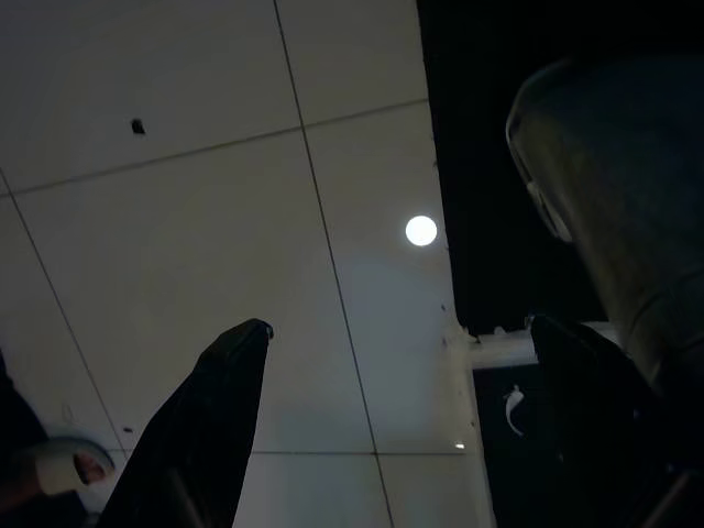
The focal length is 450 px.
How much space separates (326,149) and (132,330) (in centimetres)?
52.4

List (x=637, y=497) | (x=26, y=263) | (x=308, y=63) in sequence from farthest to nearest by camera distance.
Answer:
(x=26, y=263)
(x=308, y=63)
(x=637, y=497)

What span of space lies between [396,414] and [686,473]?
2.498 feet

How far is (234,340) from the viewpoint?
9.7cm

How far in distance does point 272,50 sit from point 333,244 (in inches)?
11.87

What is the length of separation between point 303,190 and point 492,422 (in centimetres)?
49.7

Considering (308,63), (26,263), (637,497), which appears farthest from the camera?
(26,263)

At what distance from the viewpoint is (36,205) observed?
0.845 meters

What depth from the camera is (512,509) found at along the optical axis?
807mm

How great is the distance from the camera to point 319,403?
2.701 ft

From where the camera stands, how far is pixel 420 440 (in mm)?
804

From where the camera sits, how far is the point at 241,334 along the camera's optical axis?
10.0 centimetres

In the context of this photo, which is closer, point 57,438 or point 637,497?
point 637,497

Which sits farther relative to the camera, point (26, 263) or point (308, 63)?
point (26, 263)

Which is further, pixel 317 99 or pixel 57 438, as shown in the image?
pixel 57 438

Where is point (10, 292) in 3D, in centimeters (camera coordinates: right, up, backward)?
(-69.9, -5.9, -90.2)

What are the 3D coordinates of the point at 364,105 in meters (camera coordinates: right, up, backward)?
(0.013, 0.227, -0.645)

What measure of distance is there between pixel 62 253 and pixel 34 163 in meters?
0.174

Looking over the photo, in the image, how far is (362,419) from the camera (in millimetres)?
816

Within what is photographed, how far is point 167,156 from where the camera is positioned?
30.15 inches

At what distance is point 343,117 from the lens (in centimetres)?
65.4

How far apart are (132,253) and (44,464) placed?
1.806 ft

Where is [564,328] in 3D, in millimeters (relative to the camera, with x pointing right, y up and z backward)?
(46, -14, -98)
